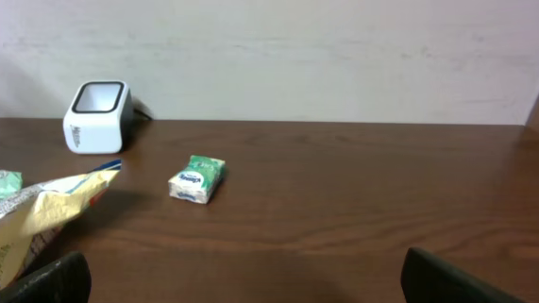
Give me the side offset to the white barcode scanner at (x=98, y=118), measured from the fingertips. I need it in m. Left: 0.218 metres.
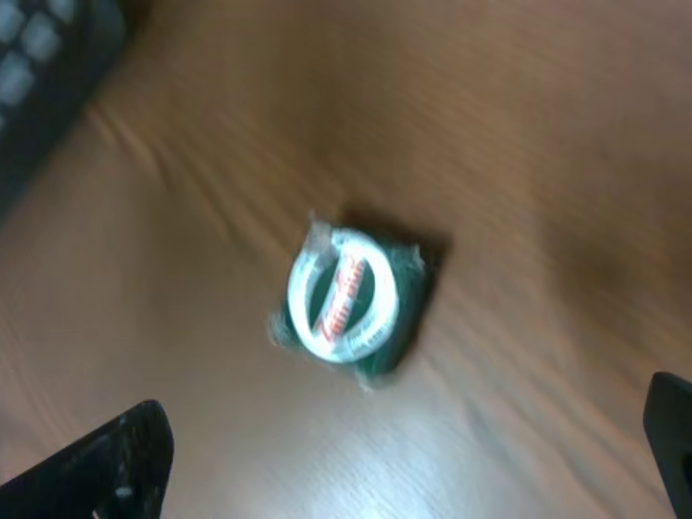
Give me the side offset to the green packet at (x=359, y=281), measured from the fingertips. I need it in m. Left: 0.016 metres.
